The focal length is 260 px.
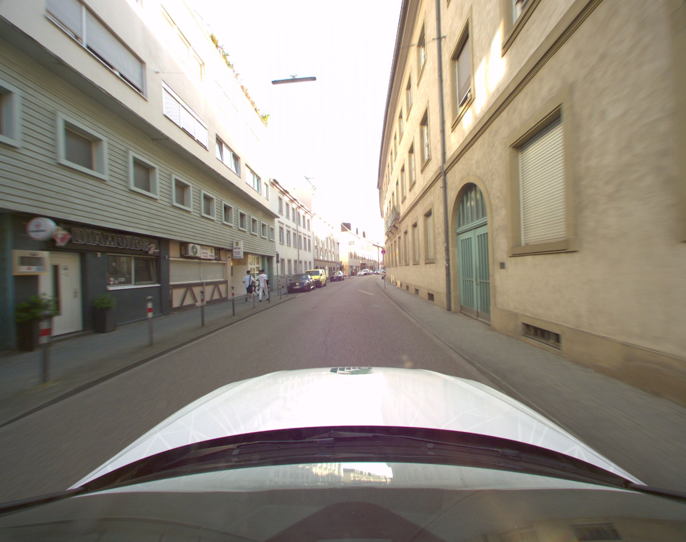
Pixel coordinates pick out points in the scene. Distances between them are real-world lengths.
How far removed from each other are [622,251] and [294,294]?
17.0m

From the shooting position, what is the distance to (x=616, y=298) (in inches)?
126

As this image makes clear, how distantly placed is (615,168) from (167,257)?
12304 mm

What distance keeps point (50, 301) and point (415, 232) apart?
14.1 metres

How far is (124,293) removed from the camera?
8.05 m

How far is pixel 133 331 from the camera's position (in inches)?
283

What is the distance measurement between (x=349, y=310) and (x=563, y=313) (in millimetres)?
6755

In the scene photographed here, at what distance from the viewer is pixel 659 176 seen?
2673mm

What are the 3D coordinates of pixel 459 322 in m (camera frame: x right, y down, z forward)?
(3.11, 1.46, 7.16)

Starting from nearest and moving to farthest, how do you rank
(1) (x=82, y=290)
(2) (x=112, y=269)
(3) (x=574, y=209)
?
(3) (x=574, y=209) < (1) (x=82, y=290) < (2) (x=112, y=269)

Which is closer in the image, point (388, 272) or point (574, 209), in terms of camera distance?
point (574, 209)

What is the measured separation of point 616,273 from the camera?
3173 mm

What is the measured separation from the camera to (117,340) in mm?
6151

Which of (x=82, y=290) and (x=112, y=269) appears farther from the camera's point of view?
(x=112, y=269)

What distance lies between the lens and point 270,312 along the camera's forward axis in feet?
33.7

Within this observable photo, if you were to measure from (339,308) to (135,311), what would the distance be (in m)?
6.98

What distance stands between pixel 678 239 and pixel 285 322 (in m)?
7.84

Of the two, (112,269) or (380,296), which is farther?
(380,296)

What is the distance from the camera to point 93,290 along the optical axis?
23.3 ft

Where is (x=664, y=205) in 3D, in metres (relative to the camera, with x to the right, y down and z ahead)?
(3.27, -0.65, 2.65)

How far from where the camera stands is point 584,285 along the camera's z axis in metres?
3.63

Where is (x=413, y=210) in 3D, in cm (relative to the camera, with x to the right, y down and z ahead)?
(363, -320, 1414)

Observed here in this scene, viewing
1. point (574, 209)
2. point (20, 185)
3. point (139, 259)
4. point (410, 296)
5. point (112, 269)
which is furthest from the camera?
point (410, 296)
